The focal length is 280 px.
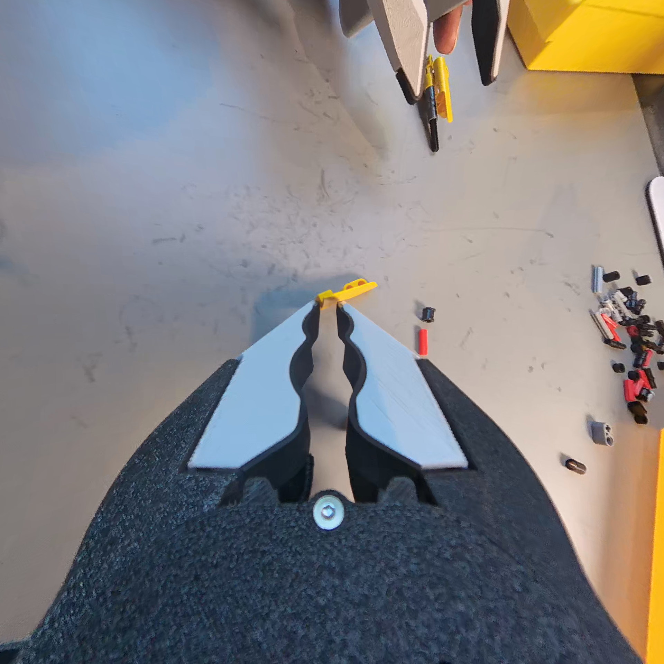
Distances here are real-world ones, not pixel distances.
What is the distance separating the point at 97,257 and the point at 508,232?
263mm

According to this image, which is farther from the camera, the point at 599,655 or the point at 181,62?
the point at 181,62

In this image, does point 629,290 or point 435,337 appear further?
point 629,290

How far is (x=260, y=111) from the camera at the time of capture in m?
0.173

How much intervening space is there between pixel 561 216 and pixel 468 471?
26.9cm

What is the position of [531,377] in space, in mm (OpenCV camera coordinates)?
(138, 32, 192)

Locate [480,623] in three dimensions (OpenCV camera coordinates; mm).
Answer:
(21, 41, 40)

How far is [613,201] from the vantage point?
259mm

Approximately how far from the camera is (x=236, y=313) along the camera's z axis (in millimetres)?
146

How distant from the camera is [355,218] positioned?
17.8 cm

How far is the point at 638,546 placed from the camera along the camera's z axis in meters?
0.189

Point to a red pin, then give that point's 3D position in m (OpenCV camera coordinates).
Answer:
(423, 341), at (0.055, 0.006, 0.169)

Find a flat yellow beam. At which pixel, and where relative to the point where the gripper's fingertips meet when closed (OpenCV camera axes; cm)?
[354, 289], offset (1.3, -1.0, 0.8)

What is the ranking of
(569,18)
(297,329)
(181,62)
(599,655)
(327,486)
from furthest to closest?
(569,18)
(181,62)
(327,486)
(297,329)
(599,655)

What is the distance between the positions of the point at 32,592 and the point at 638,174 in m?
0.522

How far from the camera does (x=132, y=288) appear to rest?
0.134m

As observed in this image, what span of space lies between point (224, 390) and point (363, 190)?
0.159 meters

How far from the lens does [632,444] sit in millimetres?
206

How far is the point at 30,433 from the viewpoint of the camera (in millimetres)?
113
